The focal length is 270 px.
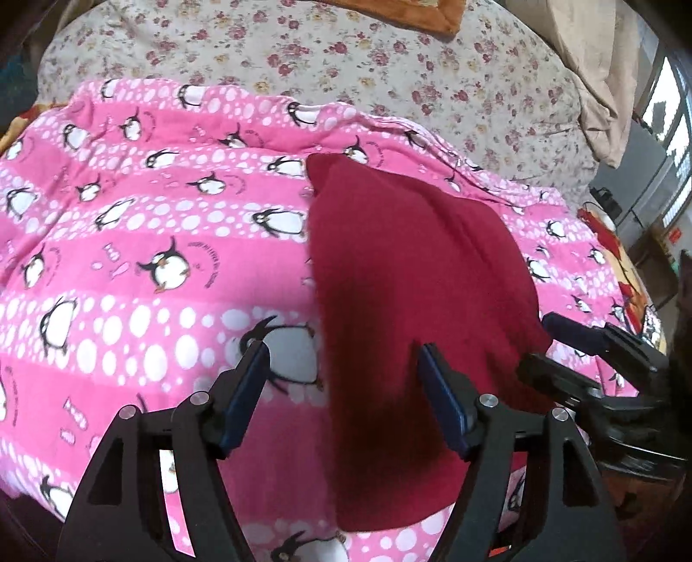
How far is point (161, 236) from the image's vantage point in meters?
0.198

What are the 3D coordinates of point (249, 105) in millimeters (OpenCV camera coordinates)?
(-135, -261, 309)

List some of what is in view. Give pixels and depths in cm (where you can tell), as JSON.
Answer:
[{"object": "window", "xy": [666, 116]}, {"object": "pink penguin blanket", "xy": [143, 242], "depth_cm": 18.7}, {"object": "folded dark red garment", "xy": [414, 276], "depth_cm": 15.9}, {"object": "floral bedsheet", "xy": [329, 56], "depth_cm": 32.0}]

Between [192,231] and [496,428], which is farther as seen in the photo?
[192,231]

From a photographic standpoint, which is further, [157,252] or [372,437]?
[157,252]

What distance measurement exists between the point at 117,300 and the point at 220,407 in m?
0.155

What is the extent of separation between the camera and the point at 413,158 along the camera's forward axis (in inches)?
15.84

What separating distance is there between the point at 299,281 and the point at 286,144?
264mm

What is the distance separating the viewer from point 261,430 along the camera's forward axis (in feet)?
0.436

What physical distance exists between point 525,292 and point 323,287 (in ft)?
0.498

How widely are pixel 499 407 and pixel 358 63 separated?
0.494 metres

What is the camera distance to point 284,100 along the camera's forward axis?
31.4cm

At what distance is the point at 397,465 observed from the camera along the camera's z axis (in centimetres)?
10.9

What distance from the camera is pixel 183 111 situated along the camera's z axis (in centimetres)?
28.7

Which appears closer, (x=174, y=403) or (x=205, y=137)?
(x=174, y=403)

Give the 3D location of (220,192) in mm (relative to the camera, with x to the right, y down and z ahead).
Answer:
(-137, -102, 264)

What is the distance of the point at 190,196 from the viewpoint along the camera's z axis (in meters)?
0.248

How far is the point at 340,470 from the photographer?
0.106 metres
